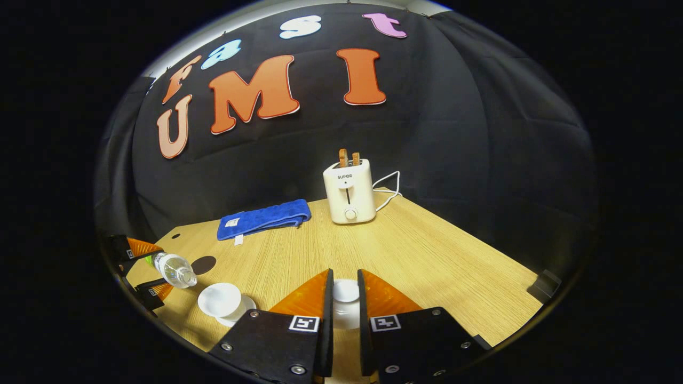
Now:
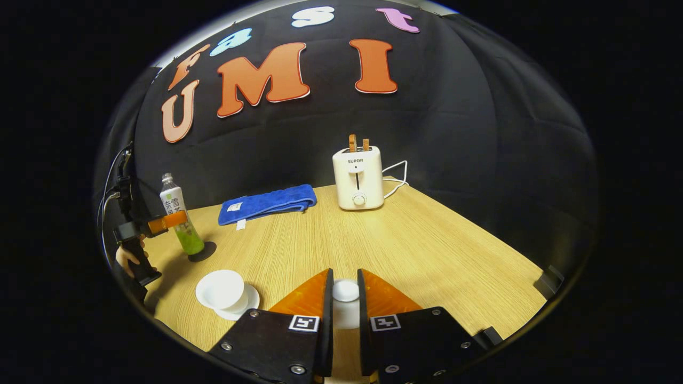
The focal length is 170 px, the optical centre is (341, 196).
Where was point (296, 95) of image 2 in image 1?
[286, 111]
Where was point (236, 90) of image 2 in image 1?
[228, 106]
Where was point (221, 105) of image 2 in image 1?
[214, 122]
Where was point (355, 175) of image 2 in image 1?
[345, 190]
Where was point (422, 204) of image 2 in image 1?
[414, 215]
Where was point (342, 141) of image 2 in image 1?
[333, 155]
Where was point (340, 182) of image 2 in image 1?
[331, 198]
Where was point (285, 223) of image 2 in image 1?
[281, 238]
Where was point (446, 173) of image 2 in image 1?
[439, 180]
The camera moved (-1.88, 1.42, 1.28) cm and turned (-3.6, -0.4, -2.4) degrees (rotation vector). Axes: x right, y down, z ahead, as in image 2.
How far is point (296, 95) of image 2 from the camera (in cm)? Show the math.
In image 1: (286, 111)
Lens distortion: too large to triangulate
Depth by eye ≈ 48.1 cm
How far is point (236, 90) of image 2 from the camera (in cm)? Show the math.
In image 1: (228, 106)
Lens distortion: too large to triangulate
Depth by eye ≈ 41.8 cm
